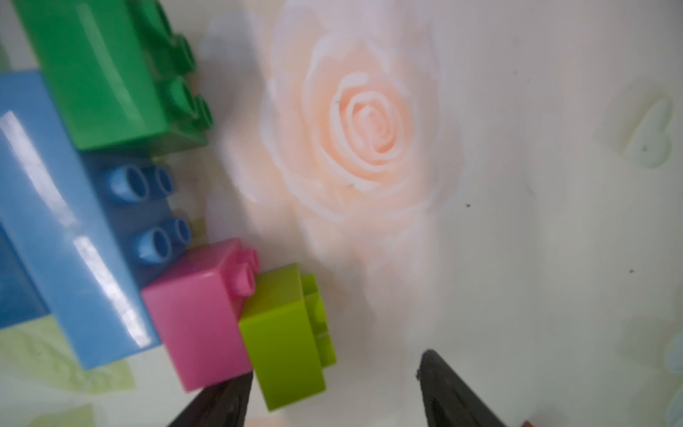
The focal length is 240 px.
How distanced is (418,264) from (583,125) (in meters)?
0.11

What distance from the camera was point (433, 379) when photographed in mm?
81

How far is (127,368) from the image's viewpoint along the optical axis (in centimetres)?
10.2

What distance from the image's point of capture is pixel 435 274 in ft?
0.41

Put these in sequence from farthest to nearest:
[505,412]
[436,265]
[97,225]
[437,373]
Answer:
1. [505,412]
2. [436,265]
3. [437,373]
4. [97,225]

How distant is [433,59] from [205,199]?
0.362 feet

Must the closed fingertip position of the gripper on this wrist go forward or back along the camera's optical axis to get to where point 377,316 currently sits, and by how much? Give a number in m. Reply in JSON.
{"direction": "forward", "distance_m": 0.027}

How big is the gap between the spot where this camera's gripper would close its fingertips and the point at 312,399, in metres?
0.05

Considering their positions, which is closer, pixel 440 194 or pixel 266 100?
pixel 266 100

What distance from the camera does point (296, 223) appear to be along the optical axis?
0.343 feet

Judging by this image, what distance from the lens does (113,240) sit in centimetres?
6.0

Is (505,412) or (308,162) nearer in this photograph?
(308,162)

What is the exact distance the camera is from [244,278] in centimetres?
7.5

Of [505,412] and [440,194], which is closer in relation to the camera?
[440,194]

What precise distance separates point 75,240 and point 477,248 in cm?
15.6

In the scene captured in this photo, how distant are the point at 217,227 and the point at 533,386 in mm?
212

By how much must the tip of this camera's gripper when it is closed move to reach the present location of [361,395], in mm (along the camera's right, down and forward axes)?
(13, 37, 34)

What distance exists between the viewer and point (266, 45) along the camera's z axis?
8.9cm

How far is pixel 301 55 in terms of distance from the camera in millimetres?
93

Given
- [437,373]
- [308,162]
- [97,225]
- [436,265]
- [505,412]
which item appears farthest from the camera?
[505,412]

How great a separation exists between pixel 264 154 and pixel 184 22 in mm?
48

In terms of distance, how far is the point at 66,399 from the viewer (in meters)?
0.10

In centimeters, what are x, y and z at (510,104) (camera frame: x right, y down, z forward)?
(8.5, -5.3, 11.5)

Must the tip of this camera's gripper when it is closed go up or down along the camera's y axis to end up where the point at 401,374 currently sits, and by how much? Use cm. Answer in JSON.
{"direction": "down", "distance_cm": 2.8}

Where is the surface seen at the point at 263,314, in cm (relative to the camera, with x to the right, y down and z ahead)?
(-2.2, 2.6, 7.3)

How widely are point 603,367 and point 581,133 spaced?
0.514 feet

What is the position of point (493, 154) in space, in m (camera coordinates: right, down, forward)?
(0.079, -0.032, 0.118)
